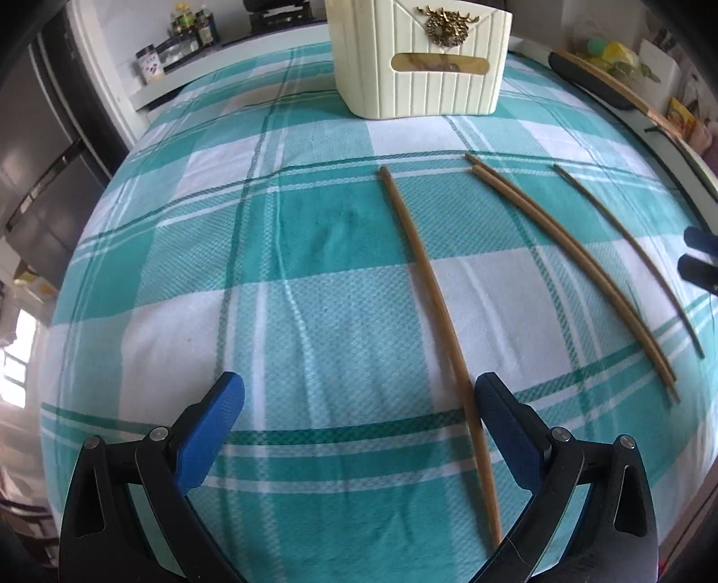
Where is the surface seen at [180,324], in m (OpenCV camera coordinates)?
(-0.100, 0.015, 0.134)

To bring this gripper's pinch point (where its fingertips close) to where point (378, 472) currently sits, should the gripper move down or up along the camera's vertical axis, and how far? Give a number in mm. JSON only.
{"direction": "down", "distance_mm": 36}

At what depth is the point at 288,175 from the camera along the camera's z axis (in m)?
0.184

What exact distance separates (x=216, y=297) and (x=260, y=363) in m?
0.049

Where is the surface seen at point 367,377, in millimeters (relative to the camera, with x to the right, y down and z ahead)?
(5, 35, 116)

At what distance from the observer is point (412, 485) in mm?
92

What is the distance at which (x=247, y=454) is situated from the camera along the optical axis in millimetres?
102

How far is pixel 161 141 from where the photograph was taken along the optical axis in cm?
26.4

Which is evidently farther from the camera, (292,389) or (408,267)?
(408,267)

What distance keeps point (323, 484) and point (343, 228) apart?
131 mm

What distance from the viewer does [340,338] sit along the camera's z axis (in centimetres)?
12.5

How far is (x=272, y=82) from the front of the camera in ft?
1.016

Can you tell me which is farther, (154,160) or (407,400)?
(154,160)

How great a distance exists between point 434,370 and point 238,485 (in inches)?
4.05

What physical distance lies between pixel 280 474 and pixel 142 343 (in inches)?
4.47

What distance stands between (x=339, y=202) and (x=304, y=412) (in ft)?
0.401

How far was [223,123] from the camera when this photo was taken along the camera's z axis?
25.2 cm

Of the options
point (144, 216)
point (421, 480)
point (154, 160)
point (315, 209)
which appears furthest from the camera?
point (154, 160)

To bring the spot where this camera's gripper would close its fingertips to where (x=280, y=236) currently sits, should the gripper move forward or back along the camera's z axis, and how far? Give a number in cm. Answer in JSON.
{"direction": "forward", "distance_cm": 2.6}

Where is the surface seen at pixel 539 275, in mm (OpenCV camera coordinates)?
(103, -12, 131)

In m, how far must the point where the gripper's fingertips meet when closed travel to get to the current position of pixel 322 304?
0.035

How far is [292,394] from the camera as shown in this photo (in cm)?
11.5

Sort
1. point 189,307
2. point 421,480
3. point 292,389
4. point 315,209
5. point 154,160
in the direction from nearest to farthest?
point 421,480, point 292,389, point 189,307, point 315,209, point 154,160

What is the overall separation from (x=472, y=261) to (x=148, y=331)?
0.636ft

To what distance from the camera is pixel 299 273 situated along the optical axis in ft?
0.471

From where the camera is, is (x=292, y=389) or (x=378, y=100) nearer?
(x=292, y=389)

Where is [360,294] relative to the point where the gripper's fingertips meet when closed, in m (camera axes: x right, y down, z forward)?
(0.002, -0.036, 0.005)
